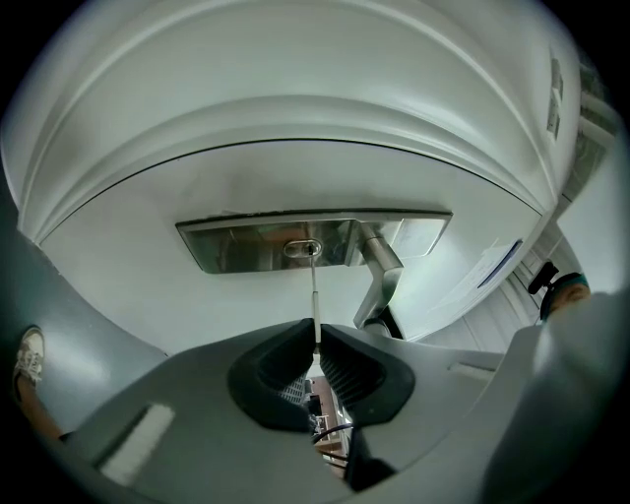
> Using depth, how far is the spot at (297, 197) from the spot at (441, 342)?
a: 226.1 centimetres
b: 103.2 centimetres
a: 226.1 centimetres
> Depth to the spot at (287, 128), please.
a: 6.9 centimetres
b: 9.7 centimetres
b: 9.7 centimetres
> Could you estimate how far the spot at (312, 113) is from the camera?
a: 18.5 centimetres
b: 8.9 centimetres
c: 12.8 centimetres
b: 8.9 centimetres
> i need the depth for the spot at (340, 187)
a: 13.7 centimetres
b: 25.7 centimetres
a: 13.7 centimetres
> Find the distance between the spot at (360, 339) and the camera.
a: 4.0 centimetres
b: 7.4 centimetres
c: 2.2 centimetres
b: 7.4 centimetres
